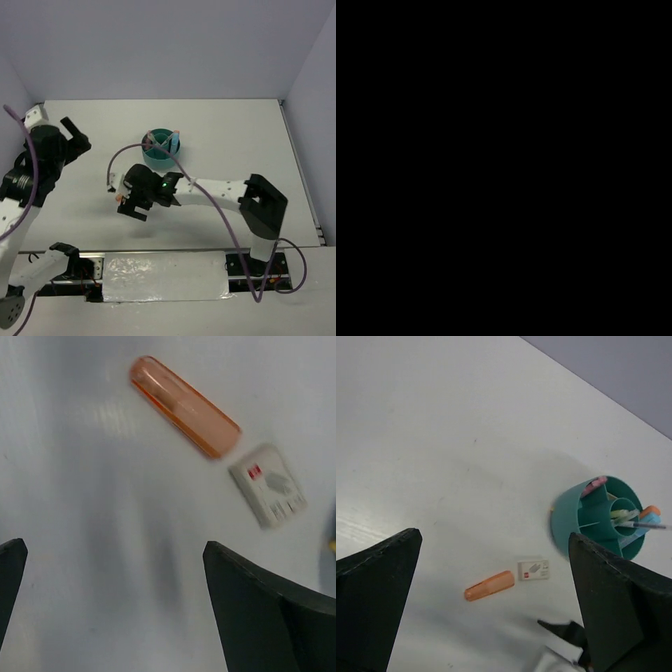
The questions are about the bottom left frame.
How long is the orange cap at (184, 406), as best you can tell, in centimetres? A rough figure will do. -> around 8 centimetres
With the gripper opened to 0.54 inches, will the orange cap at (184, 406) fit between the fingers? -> no
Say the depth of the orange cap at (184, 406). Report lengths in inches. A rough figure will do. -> around 8 inches
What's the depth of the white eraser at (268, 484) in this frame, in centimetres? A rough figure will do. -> around 21 centimetres
